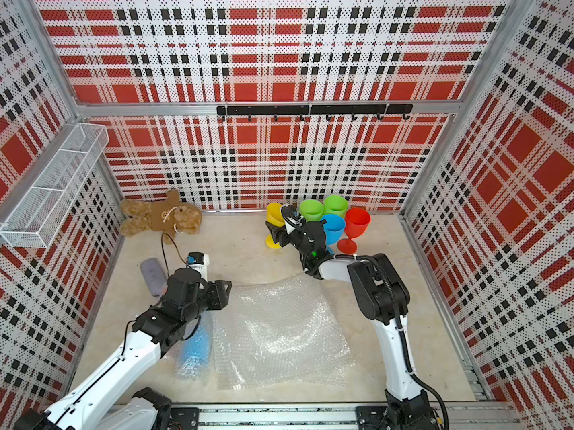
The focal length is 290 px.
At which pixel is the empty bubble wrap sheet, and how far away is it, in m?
(285, 332), 0.869 m
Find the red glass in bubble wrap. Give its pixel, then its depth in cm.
(356, 223), 98.0 cm
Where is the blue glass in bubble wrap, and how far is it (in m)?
(194, 351), 0.787 m
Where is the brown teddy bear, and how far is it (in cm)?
(169, 217), 111.3 cm
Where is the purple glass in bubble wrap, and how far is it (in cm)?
(151, 267), 104.3 cm
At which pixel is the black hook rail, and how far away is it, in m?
(328, 110), 0.898 m
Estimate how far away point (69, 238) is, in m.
0.904
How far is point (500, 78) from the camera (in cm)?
79.8
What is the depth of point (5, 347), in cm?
66.5
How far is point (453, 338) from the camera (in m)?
0.915
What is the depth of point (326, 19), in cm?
74.7
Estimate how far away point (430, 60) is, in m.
0.825
